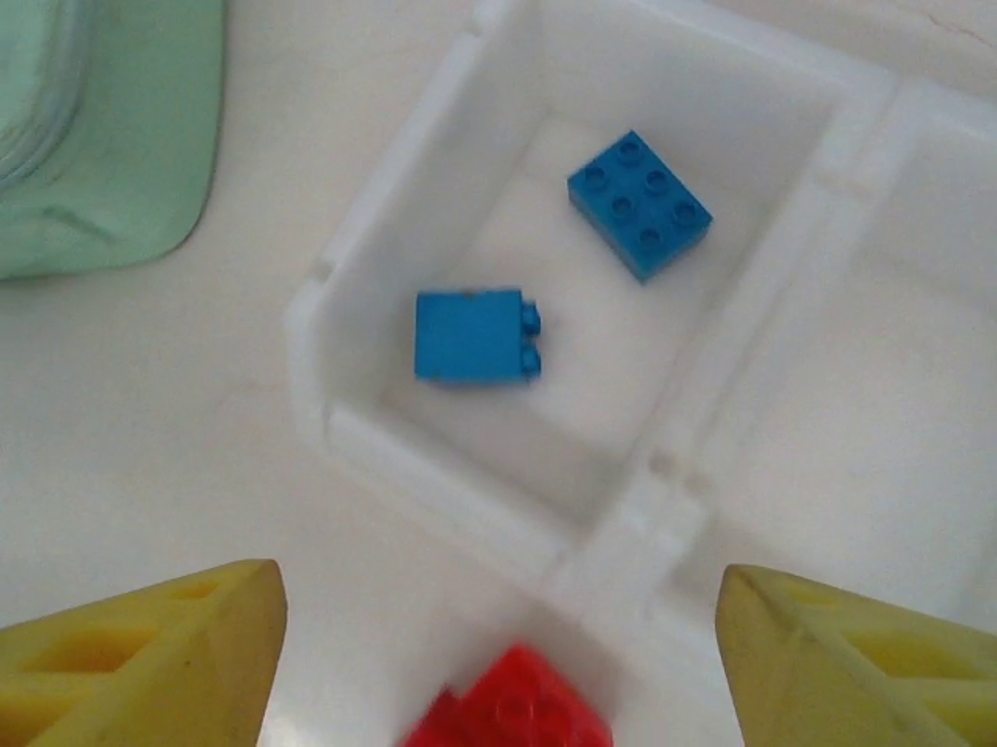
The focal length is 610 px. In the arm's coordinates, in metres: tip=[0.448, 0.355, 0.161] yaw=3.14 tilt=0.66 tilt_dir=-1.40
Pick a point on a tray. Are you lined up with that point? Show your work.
Tray: pixel (466, 501)
Going straight down, the gripper lands at: (544, 538)
Gap right in the image ≈ -0.025 m
Gap up in the image ≈ 0.011 m
Image right, in the arm's axes = (cos(yaw), sin(yaw)) = (cos(3.14), sin(3.14)) = (-1.000, 0.002)
Image up, in the arm's axes = (-sin(yaw), cos(yaw)) = (-0.002, -1.000)
Move = gap right × image right + gap up × image up = -0.025 × (-1.000, 0.002) + 0.011 × (-0.002, -1.000) = (0.025, -0.011) m
Goal = tip + move = (0.448, 0.355) + (0.025, -0.011) = (0.473, 0.344) m
Distance to move = √(0.025² + (-0.011)²) = 0.027 m
Lined up (within 0.02 m)? 0.027 ≥ 0.02, so no
